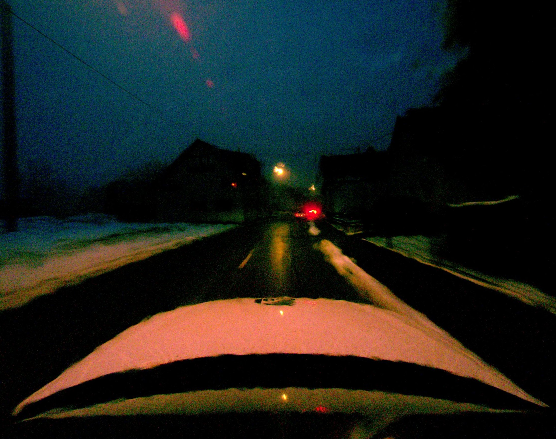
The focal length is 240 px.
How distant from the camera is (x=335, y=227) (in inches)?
690

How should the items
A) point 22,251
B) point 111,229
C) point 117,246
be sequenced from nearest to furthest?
point 22,251, point 117,246, point 111,229

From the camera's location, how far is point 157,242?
954 cm

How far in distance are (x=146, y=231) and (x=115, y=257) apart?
4.61 meters

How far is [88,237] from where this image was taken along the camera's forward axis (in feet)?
28.0

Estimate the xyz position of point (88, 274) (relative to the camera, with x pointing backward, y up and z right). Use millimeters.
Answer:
(-5474, -1221, -4292)

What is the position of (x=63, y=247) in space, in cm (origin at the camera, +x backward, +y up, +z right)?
(-704, -80, -631)

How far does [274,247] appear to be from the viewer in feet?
30.6

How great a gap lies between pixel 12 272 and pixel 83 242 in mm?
3022

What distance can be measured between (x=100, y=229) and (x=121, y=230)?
55.4 inches

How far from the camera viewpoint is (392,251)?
7.62m

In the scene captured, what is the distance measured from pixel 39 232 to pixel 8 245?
14.7ft

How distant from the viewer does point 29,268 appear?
17.3 ft

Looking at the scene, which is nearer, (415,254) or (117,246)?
(415,254)

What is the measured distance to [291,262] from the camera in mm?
6945

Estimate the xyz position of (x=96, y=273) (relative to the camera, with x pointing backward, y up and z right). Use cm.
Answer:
(-562, -123, -420)

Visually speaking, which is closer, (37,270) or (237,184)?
(37,270)

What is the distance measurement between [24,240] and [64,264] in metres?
3.90

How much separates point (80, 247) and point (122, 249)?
1121 mm

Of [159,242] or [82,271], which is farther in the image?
[159,242]

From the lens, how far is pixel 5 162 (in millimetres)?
11340

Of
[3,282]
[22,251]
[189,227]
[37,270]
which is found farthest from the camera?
[189,227]

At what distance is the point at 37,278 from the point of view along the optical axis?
483 centimetres
